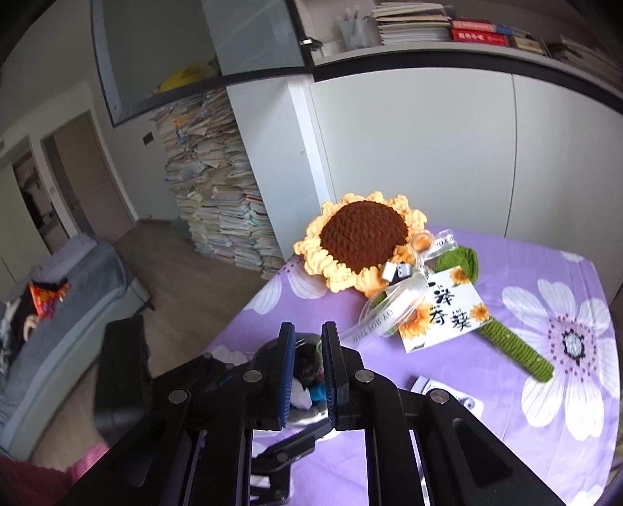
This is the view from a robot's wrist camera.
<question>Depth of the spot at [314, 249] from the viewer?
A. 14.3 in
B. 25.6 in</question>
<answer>A.</answer>
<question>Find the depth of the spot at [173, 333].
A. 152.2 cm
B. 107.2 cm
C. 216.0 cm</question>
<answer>B.</answer>
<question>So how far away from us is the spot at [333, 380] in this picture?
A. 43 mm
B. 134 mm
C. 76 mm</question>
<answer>C.</answer>
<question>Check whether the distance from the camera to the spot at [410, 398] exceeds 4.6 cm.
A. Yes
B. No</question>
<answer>A.</answer>
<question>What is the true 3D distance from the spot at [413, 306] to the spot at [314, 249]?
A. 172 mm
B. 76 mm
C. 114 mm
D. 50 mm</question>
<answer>A.</answer>
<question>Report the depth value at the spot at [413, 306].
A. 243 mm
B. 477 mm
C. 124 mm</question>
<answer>A.</answer>
